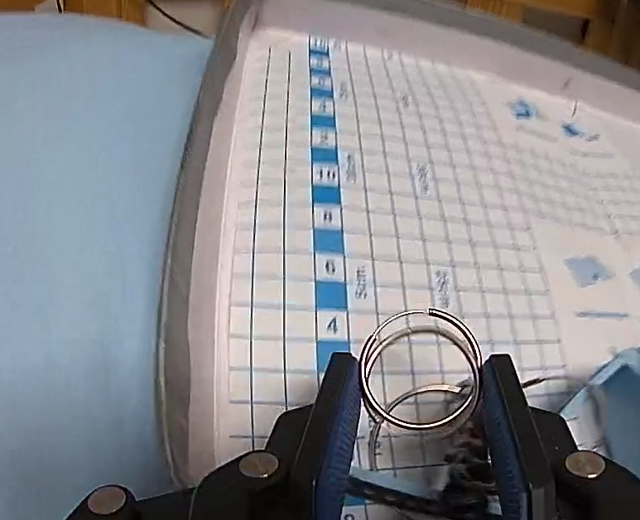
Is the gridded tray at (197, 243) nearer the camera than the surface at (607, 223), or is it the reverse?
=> gridded tray at (197, 243)
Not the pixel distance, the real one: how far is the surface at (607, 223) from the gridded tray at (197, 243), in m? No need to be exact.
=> 0.18
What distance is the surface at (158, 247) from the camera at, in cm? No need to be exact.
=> 15
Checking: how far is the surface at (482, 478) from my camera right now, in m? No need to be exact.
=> 0.11
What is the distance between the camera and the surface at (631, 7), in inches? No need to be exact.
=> 30
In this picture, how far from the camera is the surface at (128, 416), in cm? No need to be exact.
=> 13
